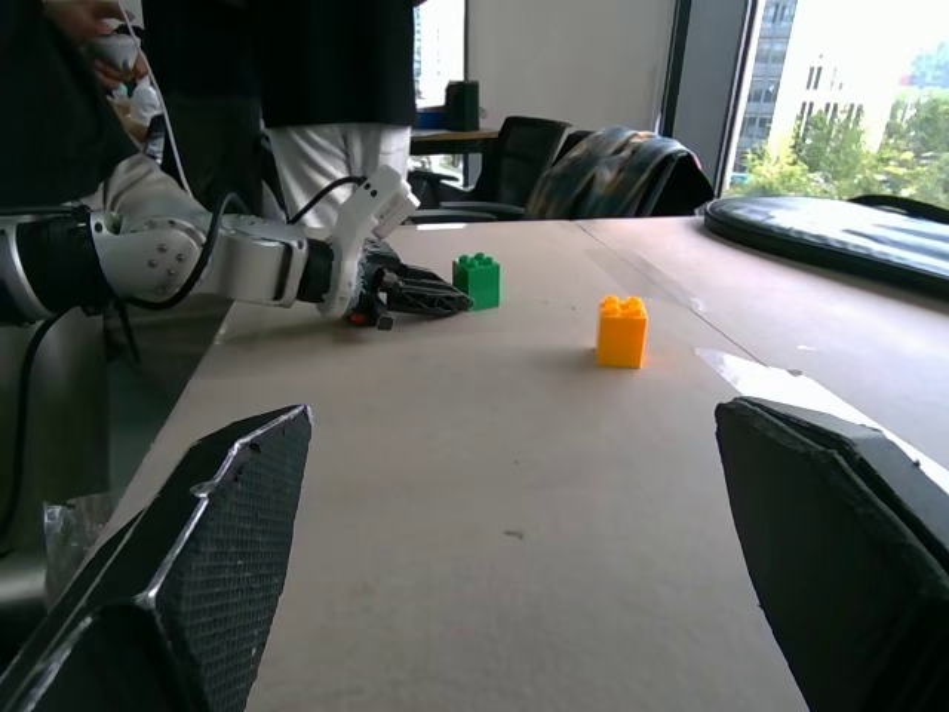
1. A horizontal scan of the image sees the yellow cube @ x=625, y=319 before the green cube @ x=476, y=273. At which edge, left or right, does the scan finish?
Left
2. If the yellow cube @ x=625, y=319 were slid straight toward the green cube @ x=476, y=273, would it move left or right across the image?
Left
